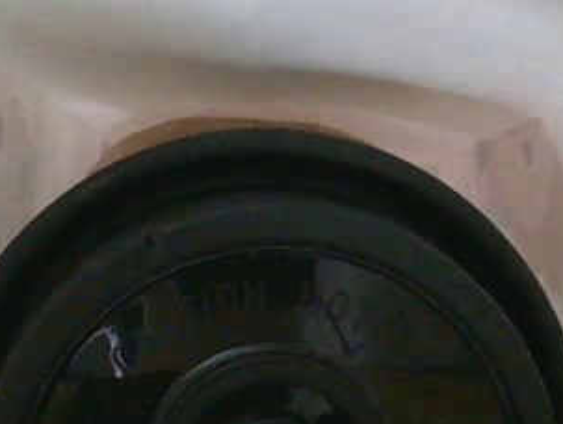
Input: Find the takeout coffee and give the pixel. It may not be in the frame, in which case answer not visible.
Output: (262, 411)
Input: Is point (344, 147) out past 16 centimeters from the camera?
Output: No.
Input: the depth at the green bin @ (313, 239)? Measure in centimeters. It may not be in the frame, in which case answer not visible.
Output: not visible
